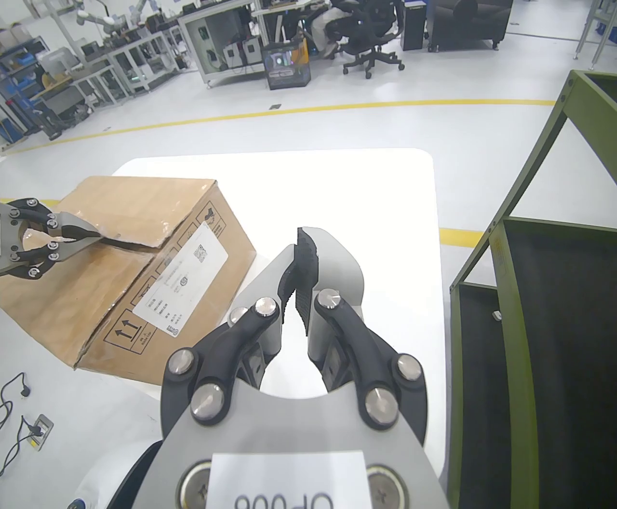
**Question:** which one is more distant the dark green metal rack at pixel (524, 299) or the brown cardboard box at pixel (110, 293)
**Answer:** dark green metal rack

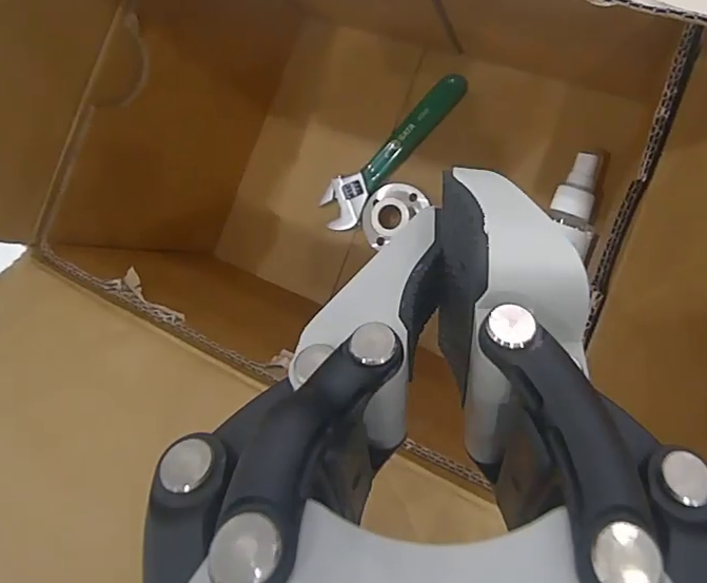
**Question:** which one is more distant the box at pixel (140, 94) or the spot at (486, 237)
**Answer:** box at pixel (140, 94)

